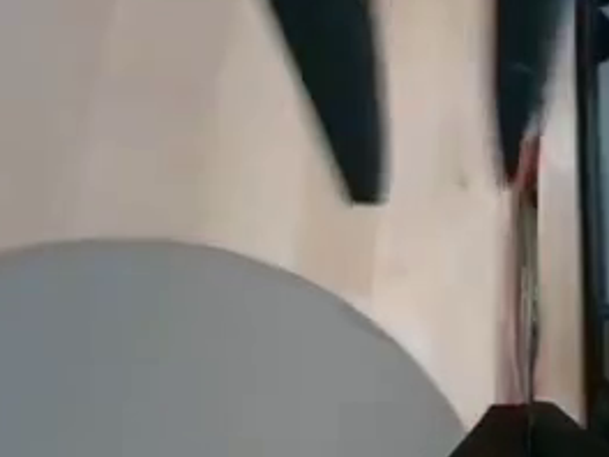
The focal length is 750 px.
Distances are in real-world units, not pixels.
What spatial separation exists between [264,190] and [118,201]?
0.066m

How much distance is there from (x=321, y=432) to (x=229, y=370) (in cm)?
5.0

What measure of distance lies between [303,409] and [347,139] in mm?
210

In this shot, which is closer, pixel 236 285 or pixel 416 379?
pixel 236 285

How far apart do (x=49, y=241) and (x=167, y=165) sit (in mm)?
57

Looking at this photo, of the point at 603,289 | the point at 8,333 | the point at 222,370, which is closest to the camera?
the point at 8,333

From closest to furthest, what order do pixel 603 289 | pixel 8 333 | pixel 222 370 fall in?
pixel 8 333 < pixel 222 370 < pixel 603 289

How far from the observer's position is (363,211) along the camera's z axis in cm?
36.6

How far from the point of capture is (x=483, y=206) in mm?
427

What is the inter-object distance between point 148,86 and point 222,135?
34 millimetres

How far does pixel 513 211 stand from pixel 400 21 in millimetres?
125

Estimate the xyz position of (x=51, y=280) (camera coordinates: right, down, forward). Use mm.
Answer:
(-83, 18, 266)

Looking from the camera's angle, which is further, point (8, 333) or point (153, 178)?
point (153, 178)

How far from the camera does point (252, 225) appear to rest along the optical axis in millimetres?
324

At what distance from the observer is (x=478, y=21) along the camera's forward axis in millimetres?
471

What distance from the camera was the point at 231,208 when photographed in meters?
0.320

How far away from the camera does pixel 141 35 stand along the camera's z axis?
31.7 cm

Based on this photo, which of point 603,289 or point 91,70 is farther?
point 603,289

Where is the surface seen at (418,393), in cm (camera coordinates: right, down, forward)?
(5.5, 8.0, 35.5)

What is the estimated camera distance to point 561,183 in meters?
0.488

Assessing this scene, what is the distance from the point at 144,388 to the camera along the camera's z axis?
0.273 metres

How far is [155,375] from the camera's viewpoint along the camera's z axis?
10.94 inches

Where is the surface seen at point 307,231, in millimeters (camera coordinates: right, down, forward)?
(3, 2, 341)
